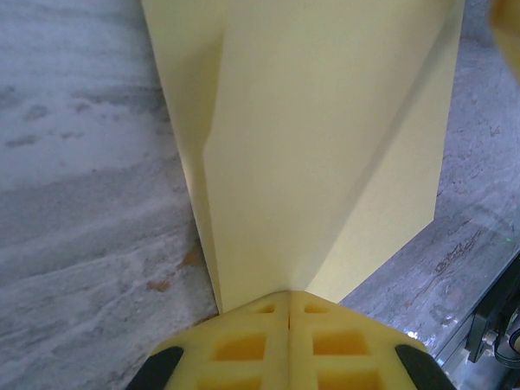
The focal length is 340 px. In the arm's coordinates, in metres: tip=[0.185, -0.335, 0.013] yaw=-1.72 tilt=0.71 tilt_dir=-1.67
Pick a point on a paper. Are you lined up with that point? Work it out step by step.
Paper: at (329, 148)
Where the gripper would land if it went straight down: (283, 308)
Offset right in the image ≈ 0.014 m
Offset up in the image ≈ 0.045 m
Image right, in the arm's axes = (cos(yaw), sin(yaw)) = (cos(-1.72), sin(-1.72)) = (-0.149, -0.989)
Image up, in the arm's axes = (-sin(yaw), cos(yaw)) = (0.989, -0.149)
Move = offset right * image right + offset up * image up = 0.014 * (-0.149, -0.989) + 0.045 * (0.989, -0.149) = (0.042, -0.021) m
Target = tip + move = (0.185, -0.335) + (0.042, -0.021) = (0.227, -0.356) m
Length of the move = sqrt(0.042^2 + (-0.021)^2) = 0.047 m
Lined up (within 0.02 m)? 0.047 >= 0.02, so no
